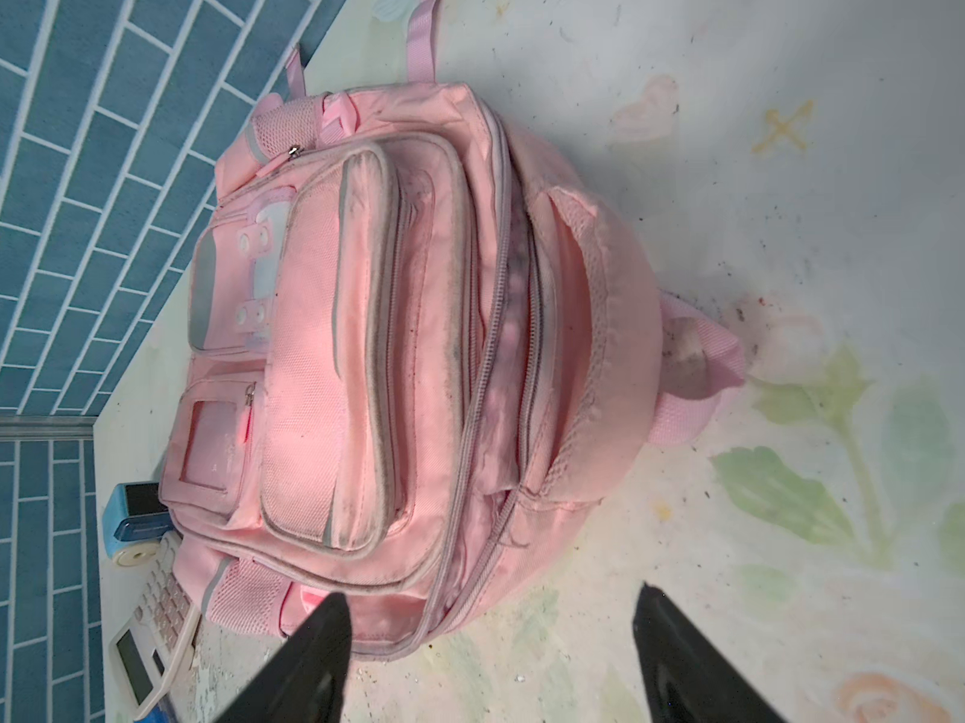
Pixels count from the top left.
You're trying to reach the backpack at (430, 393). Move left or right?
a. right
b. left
b. left
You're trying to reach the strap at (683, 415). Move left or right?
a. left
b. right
b. right
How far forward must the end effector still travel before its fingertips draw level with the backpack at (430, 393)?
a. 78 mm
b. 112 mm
b. 112 mm
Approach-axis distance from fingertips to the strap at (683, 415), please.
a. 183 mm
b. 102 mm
b. 102 mm
